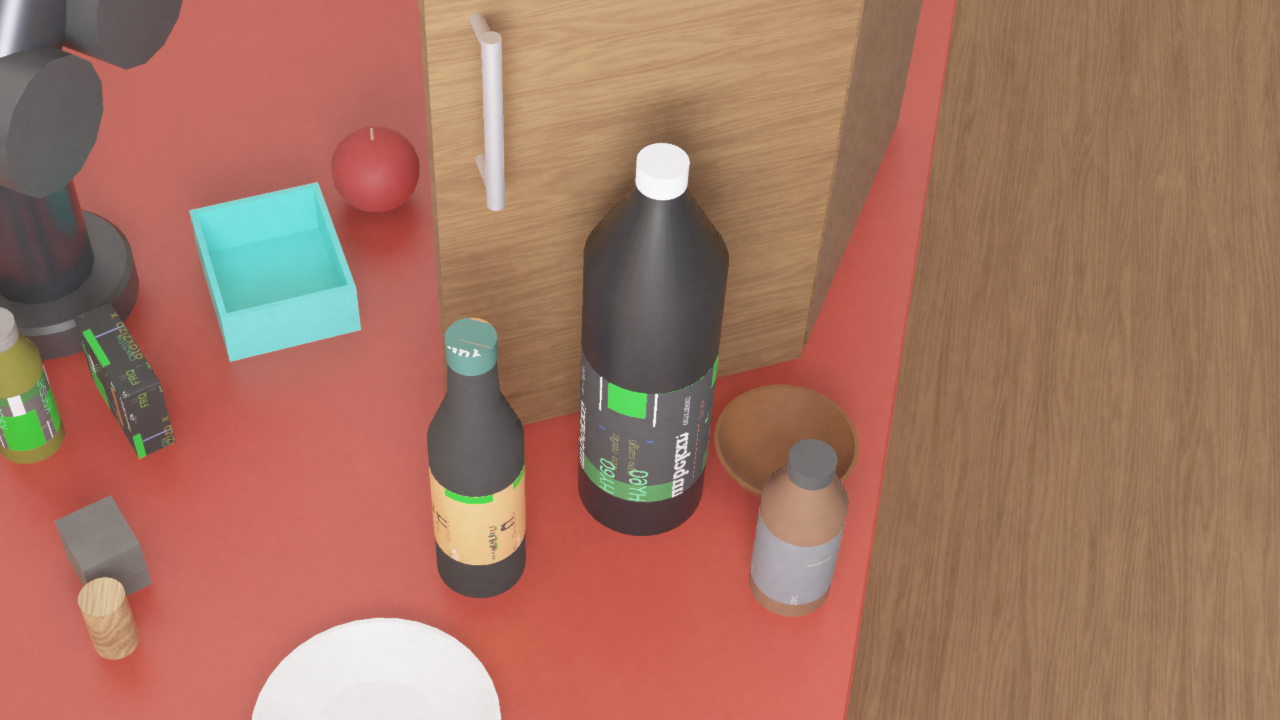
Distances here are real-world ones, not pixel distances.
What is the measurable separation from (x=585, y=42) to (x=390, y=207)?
40.5cm

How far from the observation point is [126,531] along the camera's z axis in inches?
45.58

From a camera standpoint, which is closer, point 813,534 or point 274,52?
point 813,534

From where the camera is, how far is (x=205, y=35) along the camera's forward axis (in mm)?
1545

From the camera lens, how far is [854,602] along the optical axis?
120.0cm

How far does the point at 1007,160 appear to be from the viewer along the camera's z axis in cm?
267.3

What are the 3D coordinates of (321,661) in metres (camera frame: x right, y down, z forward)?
(-0.202, 0.191, 1.136)

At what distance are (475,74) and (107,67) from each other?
24.18 inches

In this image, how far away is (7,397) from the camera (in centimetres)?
119.0

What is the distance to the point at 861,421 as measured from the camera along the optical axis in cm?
130.1

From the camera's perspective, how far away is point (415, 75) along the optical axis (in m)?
1.52

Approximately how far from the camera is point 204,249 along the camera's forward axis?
1320 mm

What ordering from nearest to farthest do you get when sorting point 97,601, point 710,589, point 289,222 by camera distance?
point 97,601, point 710,589, point 289,222

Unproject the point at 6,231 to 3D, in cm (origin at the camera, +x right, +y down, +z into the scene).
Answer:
(-43.7, -8.9, 123.6)

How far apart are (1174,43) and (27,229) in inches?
83.09

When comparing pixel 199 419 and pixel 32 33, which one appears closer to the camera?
pixel 32 33

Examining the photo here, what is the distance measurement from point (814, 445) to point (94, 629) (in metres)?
0.47
